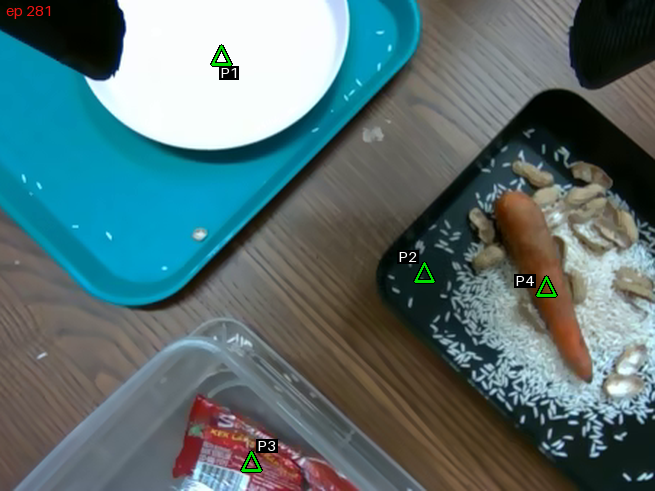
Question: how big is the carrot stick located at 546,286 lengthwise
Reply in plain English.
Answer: The real-world length of the carrot stick located at 546,286 comes to approximately 13 cm.

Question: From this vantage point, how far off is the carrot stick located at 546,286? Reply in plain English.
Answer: The carrot stick located at 546,286 appears at a camera distance of 30 cm.

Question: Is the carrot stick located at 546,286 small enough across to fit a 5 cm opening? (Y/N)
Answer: Y

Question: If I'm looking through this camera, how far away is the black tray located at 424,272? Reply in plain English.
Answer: Measured from the camera, the black tray located at 424,272 is 32 cm away.

